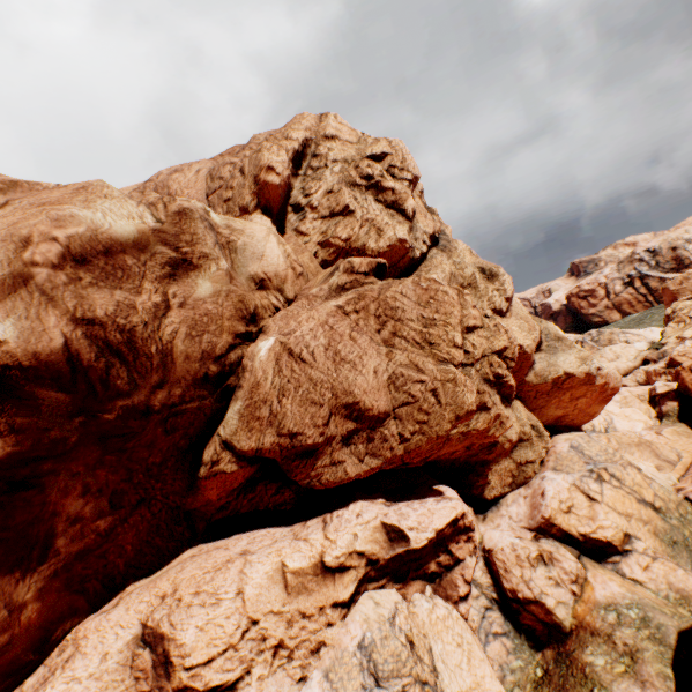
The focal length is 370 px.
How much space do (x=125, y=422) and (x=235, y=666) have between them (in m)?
7.82

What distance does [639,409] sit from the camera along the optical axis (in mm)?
27415

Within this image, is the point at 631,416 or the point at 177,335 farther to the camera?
the point at 631,416

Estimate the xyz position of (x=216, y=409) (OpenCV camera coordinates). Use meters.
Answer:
(-5.02, 2.45, 14.57)

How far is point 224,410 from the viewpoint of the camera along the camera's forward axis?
15.0 meters

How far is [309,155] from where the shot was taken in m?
22.6

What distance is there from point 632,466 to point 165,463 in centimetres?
2271

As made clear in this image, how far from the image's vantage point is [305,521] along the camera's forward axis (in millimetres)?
15889

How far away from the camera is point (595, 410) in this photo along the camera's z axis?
22.6 metres

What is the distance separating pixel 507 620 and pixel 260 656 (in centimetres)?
1195

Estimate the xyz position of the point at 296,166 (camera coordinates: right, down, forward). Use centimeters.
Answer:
(-292, -1063, 2180)

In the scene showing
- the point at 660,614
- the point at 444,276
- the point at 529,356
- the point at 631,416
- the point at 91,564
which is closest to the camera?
the point at 91,564

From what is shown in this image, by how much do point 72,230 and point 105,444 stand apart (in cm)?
607

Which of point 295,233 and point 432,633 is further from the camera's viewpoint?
point 295,233

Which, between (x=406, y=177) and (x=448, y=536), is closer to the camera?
(x=448, y=536)

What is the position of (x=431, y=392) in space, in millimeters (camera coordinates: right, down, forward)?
(3468, 1845, 14878)

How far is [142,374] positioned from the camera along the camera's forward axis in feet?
37.1

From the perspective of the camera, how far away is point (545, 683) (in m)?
14.8

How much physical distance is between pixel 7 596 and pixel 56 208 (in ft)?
33.3

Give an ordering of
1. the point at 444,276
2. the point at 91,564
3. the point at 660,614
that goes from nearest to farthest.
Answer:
the point at 91,564 → the point at 660,614 → the point at 444,276

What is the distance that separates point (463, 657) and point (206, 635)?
10857 millimetres

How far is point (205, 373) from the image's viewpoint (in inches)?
527

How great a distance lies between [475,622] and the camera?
17.1m
